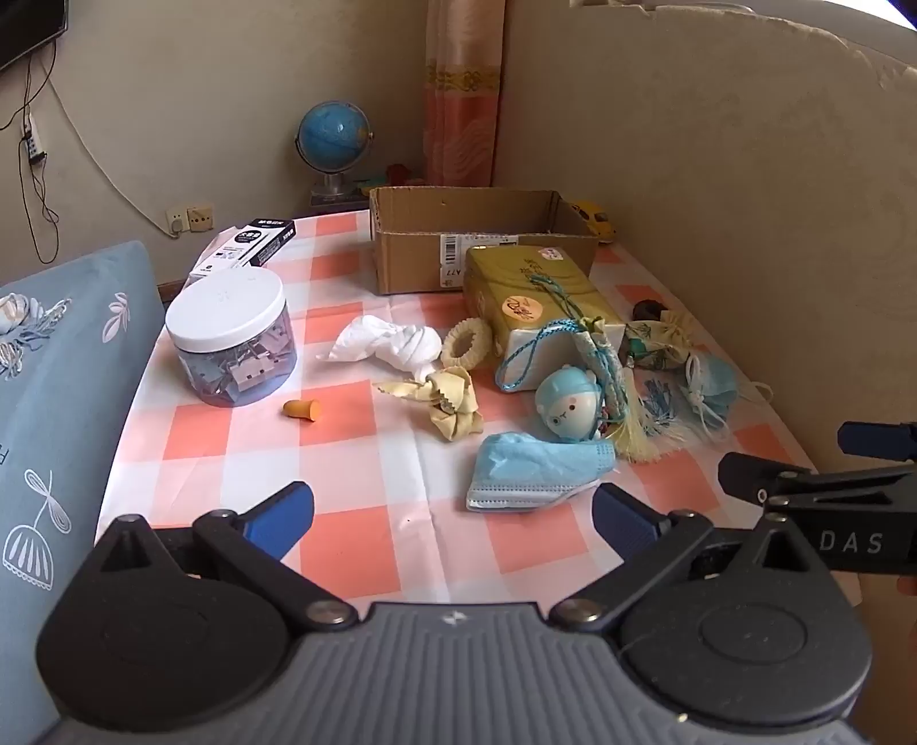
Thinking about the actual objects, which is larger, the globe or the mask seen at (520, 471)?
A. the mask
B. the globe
B.

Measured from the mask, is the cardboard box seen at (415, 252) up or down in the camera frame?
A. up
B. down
A.

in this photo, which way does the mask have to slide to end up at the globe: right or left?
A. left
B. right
A.

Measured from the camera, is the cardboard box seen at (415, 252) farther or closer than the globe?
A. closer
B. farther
A.

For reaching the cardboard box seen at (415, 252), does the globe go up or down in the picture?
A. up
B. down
B.

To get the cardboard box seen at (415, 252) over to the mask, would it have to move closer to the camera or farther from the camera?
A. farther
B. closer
B.

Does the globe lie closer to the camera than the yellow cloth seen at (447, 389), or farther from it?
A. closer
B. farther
B.

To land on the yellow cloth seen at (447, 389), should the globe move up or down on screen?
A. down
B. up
A.

